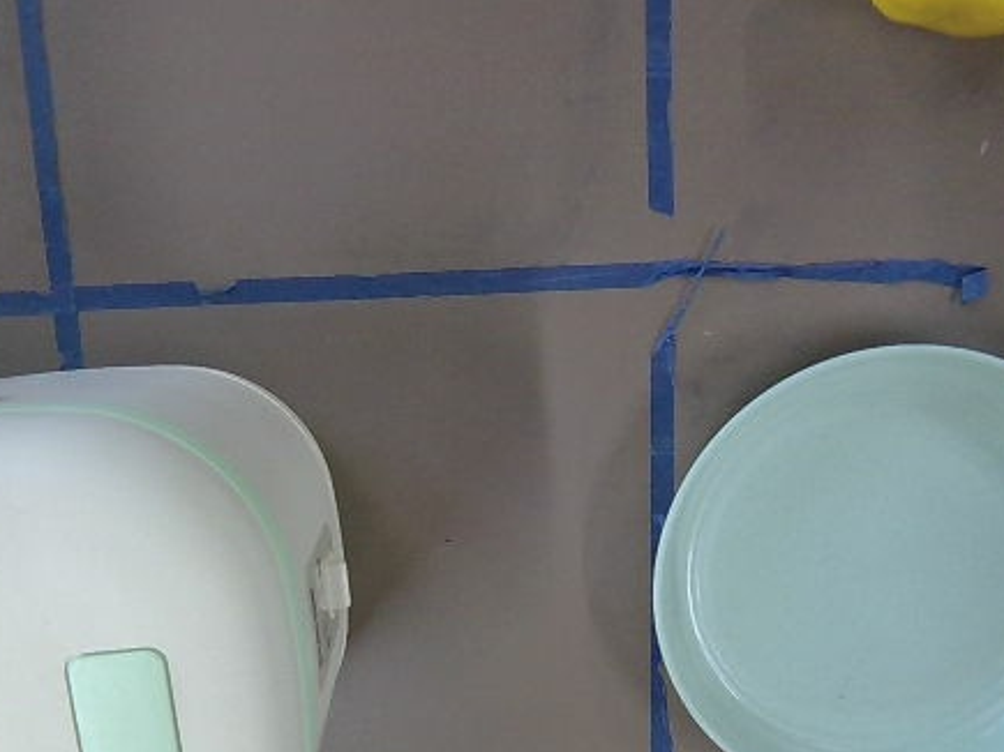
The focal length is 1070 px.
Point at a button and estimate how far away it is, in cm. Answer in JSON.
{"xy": [121, 686], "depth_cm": 27.4}
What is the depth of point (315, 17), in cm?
41.1
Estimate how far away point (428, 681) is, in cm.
47.3
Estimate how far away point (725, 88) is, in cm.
41.8
